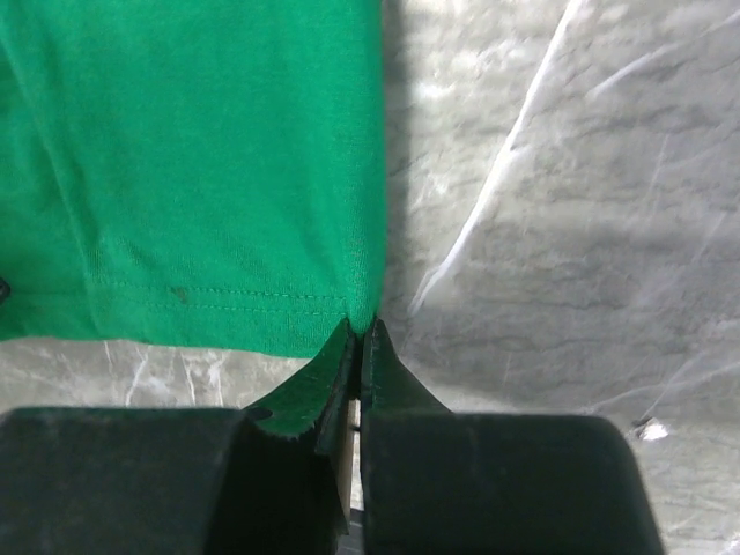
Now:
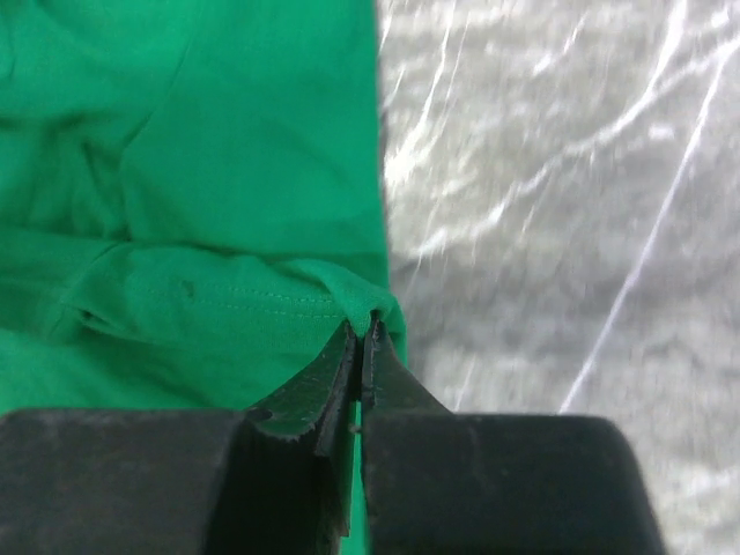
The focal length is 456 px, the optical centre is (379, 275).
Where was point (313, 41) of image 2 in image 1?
out of view
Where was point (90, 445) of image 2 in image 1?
on the gripper
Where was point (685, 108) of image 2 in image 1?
out of view
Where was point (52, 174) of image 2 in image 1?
out of view
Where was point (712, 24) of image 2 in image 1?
out of view
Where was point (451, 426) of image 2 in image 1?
on the gripper
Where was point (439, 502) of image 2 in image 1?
on the gripper
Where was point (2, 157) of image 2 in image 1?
out of view
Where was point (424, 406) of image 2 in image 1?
on the gripper
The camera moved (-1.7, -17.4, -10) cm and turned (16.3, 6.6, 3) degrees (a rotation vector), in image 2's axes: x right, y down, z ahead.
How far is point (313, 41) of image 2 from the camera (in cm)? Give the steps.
Match in image 1: out of view, so can't triangulate
Estimated depth ≈ 17.5 cm
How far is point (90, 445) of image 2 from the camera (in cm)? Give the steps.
Match in image 1: it moves with the camera, so can't triangulate
Estimated depth ≈ 3.2 cm
